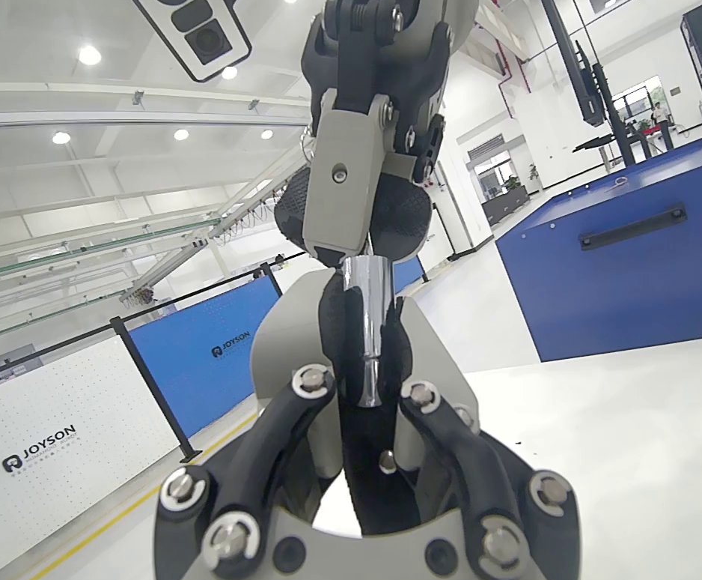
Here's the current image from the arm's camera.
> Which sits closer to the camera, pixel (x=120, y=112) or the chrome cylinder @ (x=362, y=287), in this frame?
Should be the chrome cylinder @ (x=362, y=287).
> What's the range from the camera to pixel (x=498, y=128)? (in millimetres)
The depth is 7327 millimetres.
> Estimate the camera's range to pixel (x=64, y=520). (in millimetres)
2133 millimetres.
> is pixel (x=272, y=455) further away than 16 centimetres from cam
Nope
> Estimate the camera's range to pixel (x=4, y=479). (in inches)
That's 77.5 inches.
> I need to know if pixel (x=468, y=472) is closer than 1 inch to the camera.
Nope
